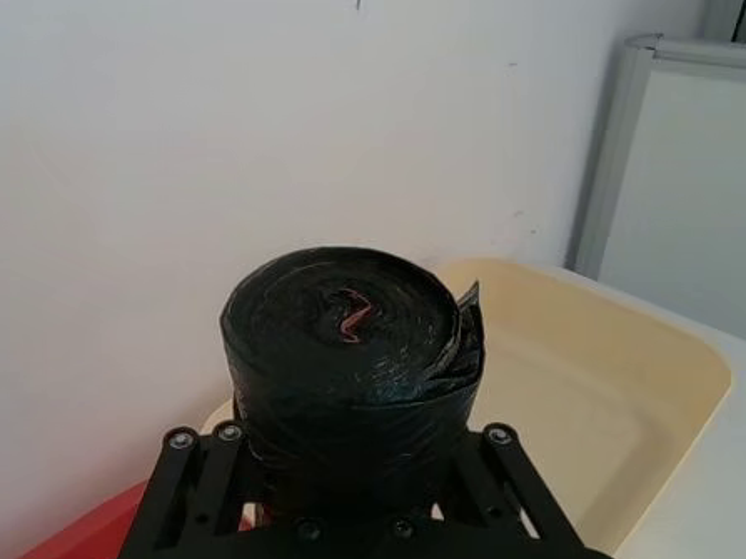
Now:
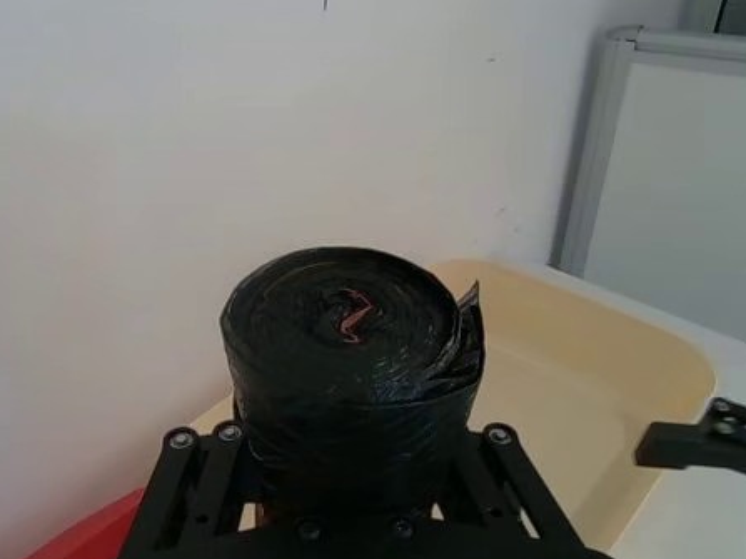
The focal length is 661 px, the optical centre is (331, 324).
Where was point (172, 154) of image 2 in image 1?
[206, 145]
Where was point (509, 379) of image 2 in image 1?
[525, 377]
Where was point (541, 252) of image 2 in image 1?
[557, 254]
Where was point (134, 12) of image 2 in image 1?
[176, 7]
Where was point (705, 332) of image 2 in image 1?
[719, 336]
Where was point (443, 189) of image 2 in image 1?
[462, 189]
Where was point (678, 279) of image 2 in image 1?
[692, 285]
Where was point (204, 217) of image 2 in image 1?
[234, 208]
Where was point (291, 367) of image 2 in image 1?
on the gripper
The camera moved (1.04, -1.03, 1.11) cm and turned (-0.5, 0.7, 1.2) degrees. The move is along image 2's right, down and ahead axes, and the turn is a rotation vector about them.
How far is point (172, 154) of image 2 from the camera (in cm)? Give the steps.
In image 1: (206, 145)
Lens distortion: small
Corrected for the turn = (206, 145) rotated by (0.5, -0.7, -1.2) degrees = (194, 141)
Parallax in x = 194 - 172 = 22 px
Pixels from centre = 194 - 331 = -137 px
Depth = (focal length · move right - pixels from centre · move ahead) / parallax = (661 · 1.04 - (-137) · 1.11) / 22 = (687.44 - (-152.07)) / 22 = 839.51 / 22 = 38.2 cm
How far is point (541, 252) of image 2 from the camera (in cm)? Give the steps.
In image 1: (557, 254)
Lens distortion: small
Corrected for the turn = (557, 254) rotated by (0.5, -0.7, -1.2) degrees = (547, 244)
Parallax in y = 244 - 252 = -8 px, too small to triangulate
Depth ≈ 86.7 cm
